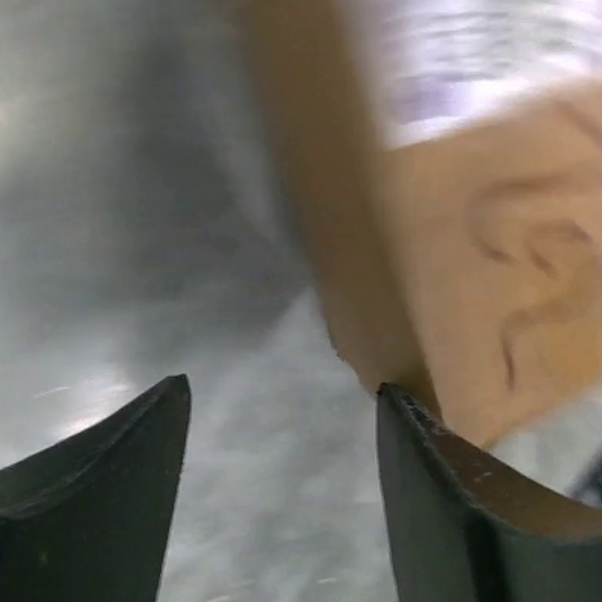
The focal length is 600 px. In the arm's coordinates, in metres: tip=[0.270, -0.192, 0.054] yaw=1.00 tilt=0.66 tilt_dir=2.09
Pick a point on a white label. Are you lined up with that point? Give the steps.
White label: at (462, 34)
Spot straight below the gripper: (240, 338)
Gap right in the picture ≈ 0.025 m
Gap up in the picture ≈ 0.080 m
Picture right, in the arm's axes = (cos(yaw), sin(yaw)) = (cos(1.00), sin(1.00)) = (0.540, 0.841)
Picture up, in the arm's axes = (-sin(yaw), cos(yaw)) = (-0.841, 0.540)
Move = gap right · picture right + gap up · picture up = 0.025 · (0.540, 0.841) + 0.080 · (-0.841, 0.540) = (-0.054, 0.064) m
Goal = tip + move = (0.270, -0.192) + (-0.054, 0.064) = (0.216, -0.128) m
Distance to move = √((-0.054)² + 0.064²) = 0.084 m
Lined up (within 0.02 m)? 0.084 ≥ 0.02, so no
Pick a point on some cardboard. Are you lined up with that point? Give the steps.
Cardboard: at (496, 259)
Spot straight below the gripper: (240, 338)
Gap right in the picture ≈ 0.039 m
Gap up in the picture ≈ 0.038 m
Picture right, in the arm's axes = (cos(yaw), sin(yaw)) = (cos(1.00), sin(1.00)) = (0.540, 0.841)
Picture up, in the arm's axes = (-sin(yaw), cos(yaw)) = (-0.841, 0.540)
Move = gap right · picture right + gap up · picture up = 0.039 · (0.540, 0.841) + 0.038 · (-0.841, 0.540) = (-0.011, 0.053) m
Goal = tip + move = (0.270, -0.192) + (-0.011, 0.053) = (0.259, -0.139) m
Distance to move = √((-0.011)² + 0.053²) = 0.054 m
Lined up (within 0.02 m)? 0.054 ≥ 0.02, so no
